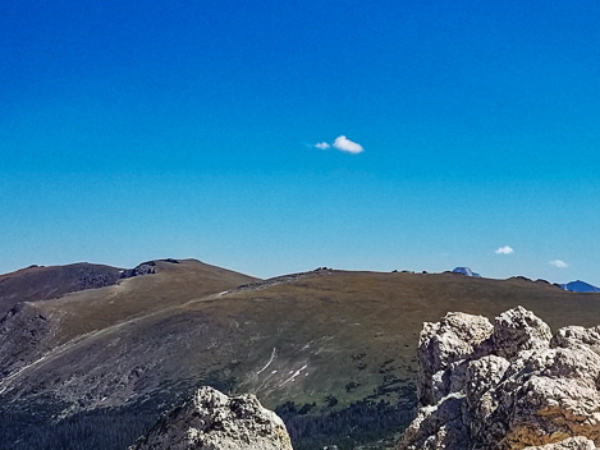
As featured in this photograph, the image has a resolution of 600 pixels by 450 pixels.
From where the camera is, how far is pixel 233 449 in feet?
50.8

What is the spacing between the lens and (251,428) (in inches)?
634

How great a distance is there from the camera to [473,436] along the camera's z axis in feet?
47.8

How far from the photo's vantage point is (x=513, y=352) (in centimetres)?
2030

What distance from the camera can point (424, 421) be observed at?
17.6 meters

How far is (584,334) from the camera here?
1703 cm

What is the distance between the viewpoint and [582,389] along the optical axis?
1302 centimetres
